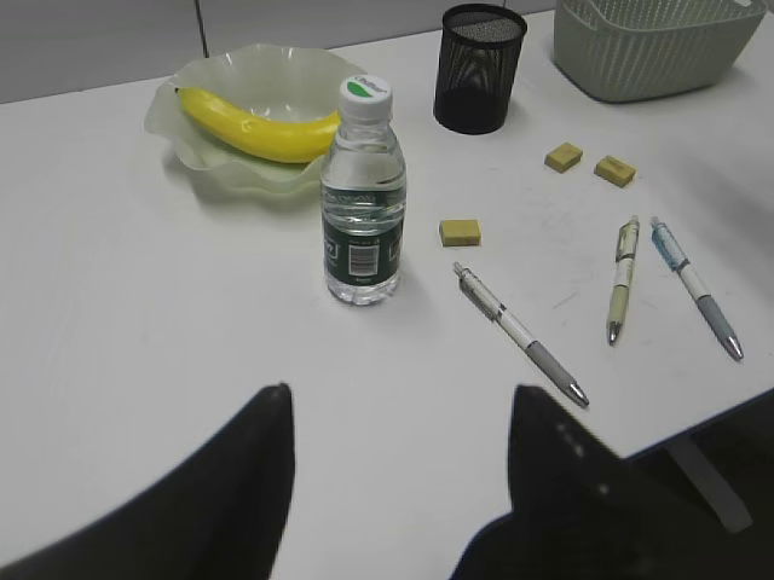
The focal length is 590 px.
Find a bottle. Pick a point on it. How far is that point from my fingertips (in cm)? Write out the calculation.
Where the fingertips would meet: at (400, 442), depth ≈ 12.0 cm
Bottle: at (364, 168), depth ≈ 36.6 cm
Forward = object depth − fingertip depth = 36.6 − 12.0 = 24.6 cm
Right of the fingertips ≈ -1.7 cm
Down from the fingertips ≈ -9.6 cm
Straight-line distance = √(forward² + right² + down²) = √(24.6² + (-1.7)² + (-9.6)²) = 26.5 cm
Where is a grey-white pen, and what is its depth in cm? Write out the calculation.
Pixel: (472, 286)
Opposite edges: (453, 267), (587, 406)
Size in the image = √((587 − 453)² + (406 − 267)²) = 193 px
Physical size ≈ 14.5 cm
Distance = focal length × physical size / size in the image = 590 × 14.5 / 193 = 44.3 cm
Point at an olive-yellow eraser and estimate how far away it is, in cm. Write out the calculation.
Pixel: (457, 232)
Opposite edges: (440, 233), (480, 233)
Size in the image = 480 − 440 = 40 px
Physical size ≈ 3.4 cm
Distance = focal length × physical size / size in the image = 590 × 3.4 / 40 = 50.1 cm
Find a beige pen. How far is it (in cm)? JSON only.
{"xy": [630, 230], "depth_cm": 51.8}
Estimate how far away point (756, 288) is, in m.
0.484
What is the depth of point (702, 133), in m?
0.638
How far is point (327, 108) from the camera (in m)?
0.614
